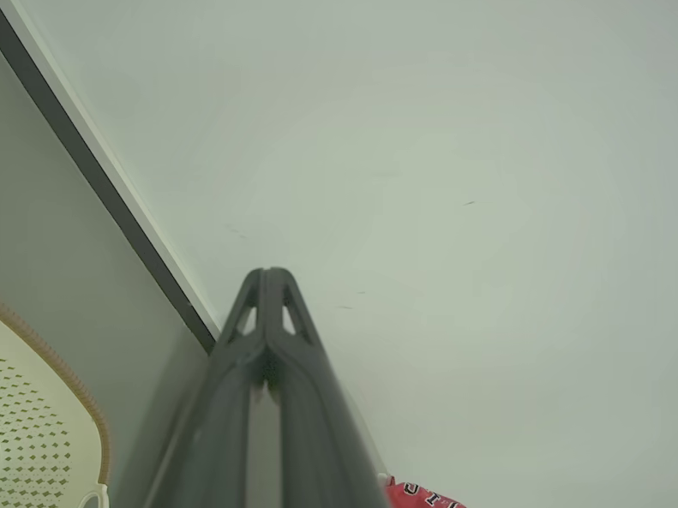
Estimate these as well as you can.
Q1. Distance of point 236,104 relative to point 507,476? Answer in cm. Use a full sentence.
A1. The distance of point 507,476 from point 236,104 is about 114.9 cm.

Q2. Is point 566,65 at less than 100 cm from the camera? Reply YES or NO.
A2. YES.

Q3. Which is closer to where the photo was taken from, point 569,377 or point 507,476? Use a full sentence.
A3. Looking at point 569,377 and point 507,476, what sits nearer the lens is point 569,377.

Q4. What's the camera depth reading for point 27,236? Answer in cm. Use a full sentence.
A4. Looking through the camera, point 27,236 is about 50.4 cm away.

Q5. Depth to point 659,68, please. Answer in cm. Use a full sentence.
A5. Point 659,68 has a depth from the camera of 54.3 cm.

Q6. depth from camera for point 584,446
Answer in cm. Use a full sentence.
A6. Along the camera's viewing axis, point 584,446 is 106.6 cm out.

